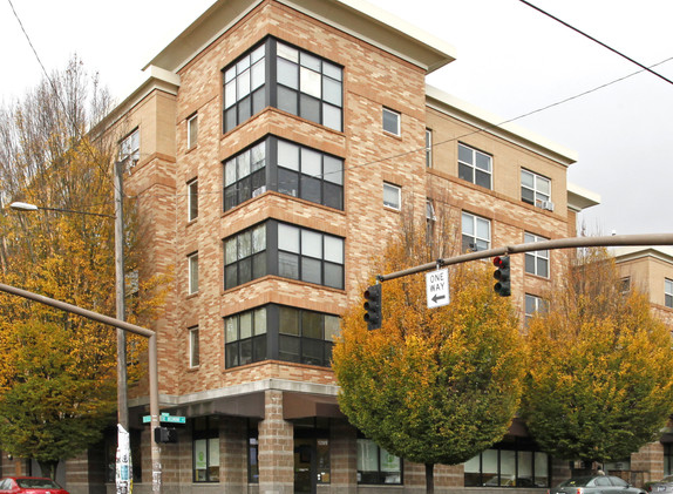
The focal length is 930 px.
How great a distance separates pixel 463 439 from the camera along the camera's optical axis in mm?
26780

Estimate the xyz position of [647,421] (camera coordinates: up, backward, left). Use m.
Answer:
(-6.75, -35.20, -12.03)

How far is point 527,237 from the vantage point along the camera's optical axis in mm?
42014

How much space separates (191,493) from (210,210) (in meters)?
10.2

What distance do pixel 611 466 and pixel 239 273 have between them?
22654mm

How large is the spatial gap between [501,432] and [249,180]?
12141mm

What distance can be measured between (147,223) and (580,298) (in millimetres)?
16683

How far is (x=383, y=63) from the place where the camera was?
35.2 metres

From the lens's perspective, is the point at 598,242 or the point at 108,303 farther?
the point at 108,303

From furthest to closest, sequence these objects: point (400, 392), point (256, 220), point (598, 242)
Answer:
point (256, 220) > point (400, 392) > point (598, 242)

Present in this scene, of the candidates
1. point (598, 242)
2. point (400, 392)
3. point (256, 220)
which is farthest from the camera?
point (256, 220)

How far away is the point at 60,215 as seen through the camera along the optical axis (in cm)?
3081

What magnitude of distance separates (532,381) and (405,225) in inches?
354

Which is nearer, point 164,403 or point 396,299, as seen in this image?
point 396,299

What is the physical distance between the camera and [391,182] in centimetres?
3505

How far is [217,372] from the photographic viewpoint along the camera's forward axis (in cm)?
3314

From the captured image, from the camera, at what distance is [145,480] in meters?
37.0

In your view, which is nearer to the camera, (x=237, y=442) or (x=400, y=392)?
(x=400, y=392)

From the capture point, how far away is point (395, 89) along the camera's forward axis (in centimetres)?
3553

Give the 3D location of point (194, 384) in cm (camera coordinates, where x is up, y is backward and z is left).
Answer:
(-505, -3475, 522)

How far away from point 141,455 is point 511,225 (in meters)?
18.4

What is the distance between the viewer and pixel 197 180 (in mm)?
35901

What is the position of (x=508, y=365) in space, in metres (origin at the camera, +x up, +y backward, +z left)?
(-3.58, -27.84, -5.20)
